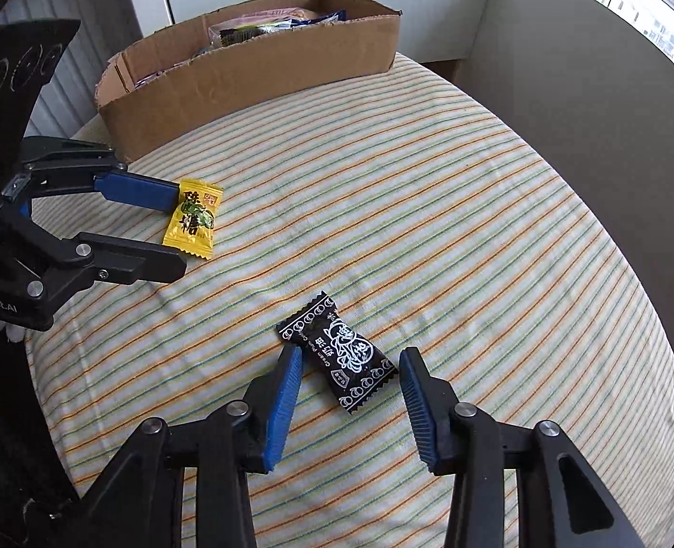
Okay, the point at [179, 301] versus the point at [203, 167]: which one's closer to the camera?
Answer:
point at [179, 301]
From where this photo was taken, how far away is the point at [265, 79], in meters? Round it. Digits only.
Answer:
0.18
What's the range from the camera to the point at [349, 490], in meters? Round it. Digits only.
Answer:
0.10
Which has the larger distance to the camera, the point at [419, 276] or the point at [390, 423]?
Answer:
point at [419, 276]
Can you tell how far the point at [251, 299] is from the camera, in meters? Round it. Digits only.
Answer:
0.14
If you measured straight from the point at [203, 167] to the point at [251, 299] with a ruler, what would you get, in meters? Round it. Digits only.
Answer:
0.10
Roughly how far is the point at [390, 423] from the point at [179, 301] in the actual scene, in meters? Round it. Digits only.
Answer:
0.12
